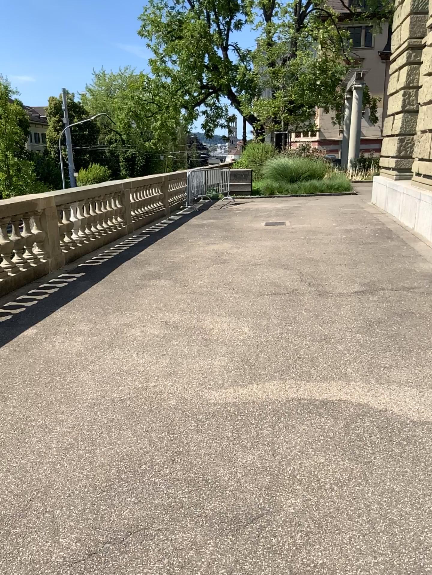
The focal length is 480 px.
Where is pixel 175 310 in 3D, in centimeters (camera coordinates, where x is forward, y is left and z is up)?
(494, 41, -30)

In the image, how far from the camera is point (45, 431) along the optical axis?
2832 millimetres

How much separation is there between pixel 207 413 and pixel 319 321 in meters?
1.77

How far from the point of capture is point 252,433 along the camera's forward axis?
8.80 ft

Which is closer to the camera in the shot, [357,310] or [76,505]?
[76,505]

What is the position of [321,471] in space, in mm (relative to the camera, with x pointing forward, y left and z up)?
(2326, -519, -928)

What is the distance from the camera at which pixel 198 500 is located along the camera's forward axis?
219 cm

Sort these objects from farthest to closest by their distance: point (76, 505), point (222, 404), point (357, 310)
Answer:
point (357, 310) → point (222, 404) → point (76, 505)

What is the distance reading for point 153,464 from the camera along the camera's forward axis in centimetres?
245

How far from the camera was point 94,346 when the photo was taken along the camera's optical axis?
13.6 ft

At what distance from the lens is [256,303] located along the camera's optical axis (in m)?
4.91

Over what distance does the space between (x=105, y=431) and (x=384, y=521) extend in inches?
61.3

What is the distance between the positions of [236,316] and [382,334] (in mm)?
1347

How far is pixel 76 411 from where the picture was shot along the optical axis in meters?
3.03

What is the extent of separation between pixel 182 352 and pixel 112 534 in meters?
1.95

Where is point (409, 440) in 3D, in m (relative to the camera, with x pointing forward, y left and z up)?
(2.54, -1.03, -0.85)

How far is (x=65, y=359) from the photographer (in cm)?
389

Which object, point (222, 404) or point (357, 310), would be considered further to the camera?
point (357, 310)

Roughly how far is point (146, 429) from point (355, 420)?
47.7 inches

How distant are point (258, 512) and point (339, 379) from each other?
1403mm

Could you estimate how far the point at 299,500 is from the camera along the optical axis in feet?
7.04

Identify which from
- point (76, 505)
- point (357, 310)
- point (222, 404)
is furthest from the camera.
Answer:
point (357, 310)
